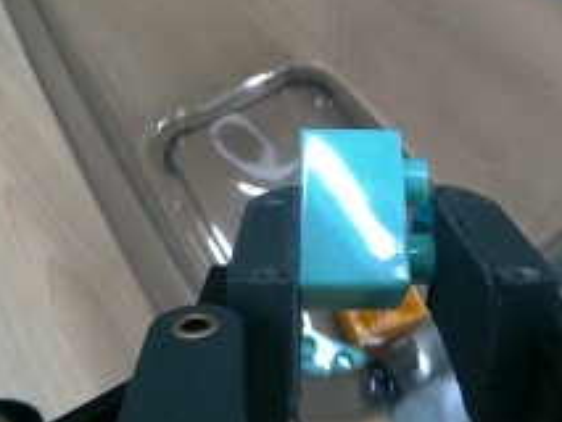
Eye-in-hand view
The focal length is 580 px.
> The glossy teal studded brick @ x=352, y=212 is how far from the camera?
approx. 3.7 inches
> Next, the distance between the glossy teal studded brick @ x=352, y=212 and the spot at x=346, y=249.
approx. 0.3 inches
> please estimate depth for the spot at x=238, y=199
approx. 12.0 inches
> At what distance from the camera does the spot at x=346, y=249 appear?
approx. 3.6 inches
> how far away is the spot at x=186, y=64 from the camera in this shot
approx. 12.9 inches
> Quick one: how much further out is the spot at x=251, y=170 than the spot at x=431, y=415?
approx. 6.7 inches
